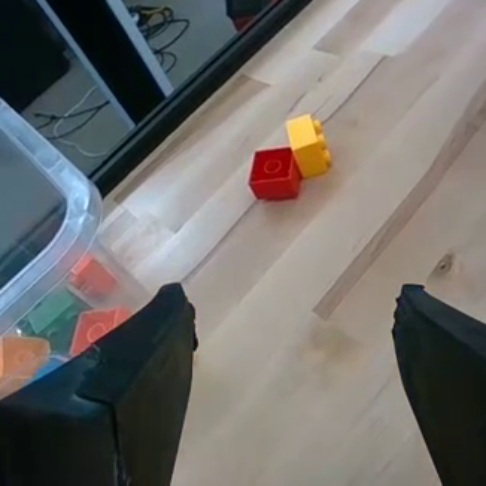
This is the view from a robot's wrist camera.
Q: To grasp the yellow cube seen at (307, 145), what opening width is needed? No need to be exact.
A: 3 cm
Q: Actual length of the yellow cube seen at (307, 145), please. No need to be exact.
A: 4 cm
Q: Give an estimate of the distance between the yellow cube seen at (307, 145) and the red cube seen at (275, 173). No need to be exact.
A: 3 cm
